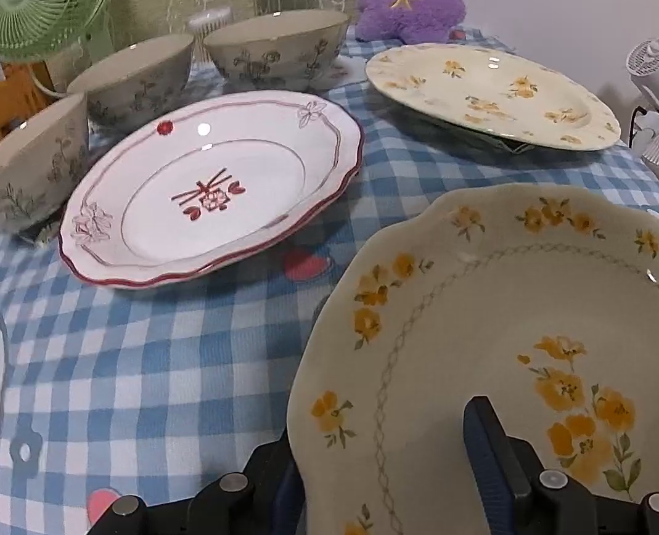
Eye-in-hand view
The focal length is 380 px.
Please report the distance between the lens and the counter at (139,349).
about 15.4 cm
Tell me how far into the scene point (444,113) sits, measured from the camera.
about 20.5 cm
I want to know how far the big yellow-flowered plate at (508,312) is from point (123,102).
about 30.9 cm
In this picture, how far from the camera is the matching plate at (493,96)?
about 29.1 cm
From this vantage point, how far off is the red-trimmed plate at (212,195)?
about 21.4 cm
